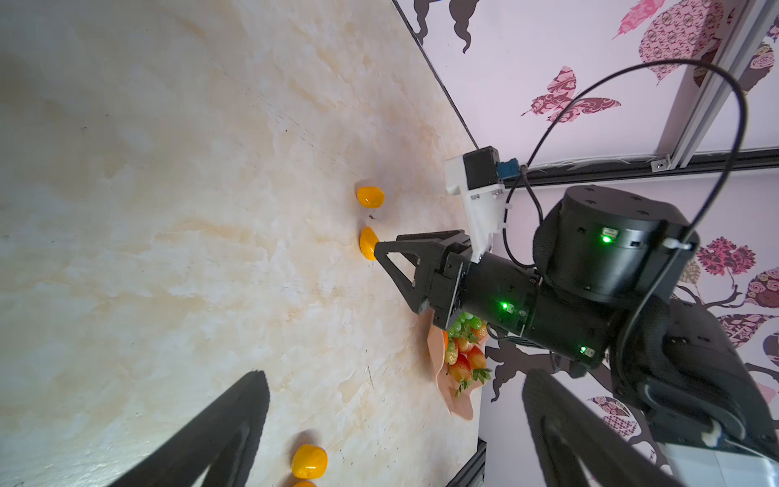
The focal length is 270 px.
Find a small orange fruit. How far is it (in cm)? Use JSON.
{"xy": [309, 460], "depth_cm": 25.0}
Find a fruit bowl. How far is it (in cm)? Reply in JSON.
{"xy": [458, 403], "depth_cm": 46.8}
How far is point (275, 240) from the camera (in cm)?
23.9
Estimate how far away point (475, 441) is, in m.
0.700
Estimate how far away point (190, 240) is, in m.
0.187
